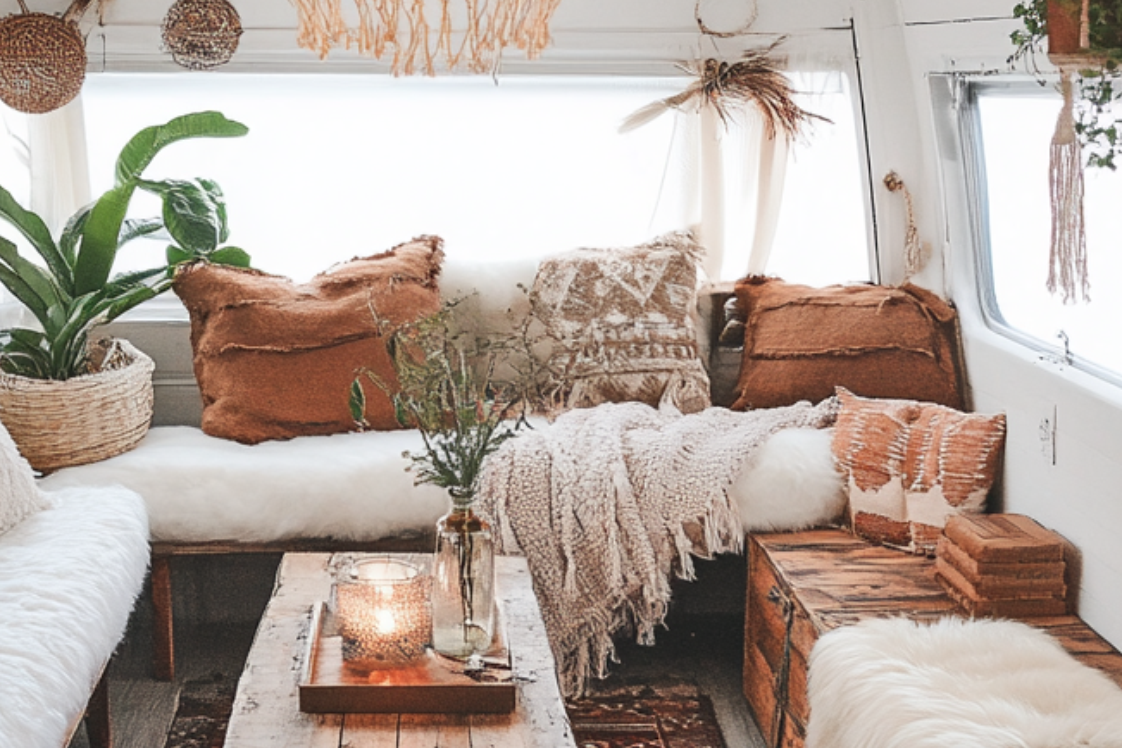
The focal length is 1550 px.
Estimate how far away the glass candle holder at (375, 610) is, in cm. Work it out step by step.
Opposite edges: (382, 557), (382, 665)
Actual span ≈ 20.8 cm
Span in pixels = 665 - 557 = 108 px
Distance from the camera = focal length × actual span / span in pixels = 1550 × 20.8 / 108 = 298.5 cm
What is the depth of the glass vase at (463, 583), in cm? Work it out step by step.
Opposite edges: (463, 507), (462, 659)
Actual span ≈ 30.3 cm
Span in pixels = √((463 - 462)² + (659 - 507)²) = 152 px
Distance from the camera = focal length × actual span / span in pixels = 1550 × 30.3 / 152 = 309.0 cm
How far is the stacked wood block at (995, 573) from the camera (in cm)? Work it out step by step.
Opposite edges: (935, 570), (1069, 570)
Actual span ≈ 30.6 cm
Span in pixels = 1069 - 935 = 134 px
Distance from the camera = focal length × actual span / span in pixels = 1550 × 30.6 / 134 = 354.0 cm
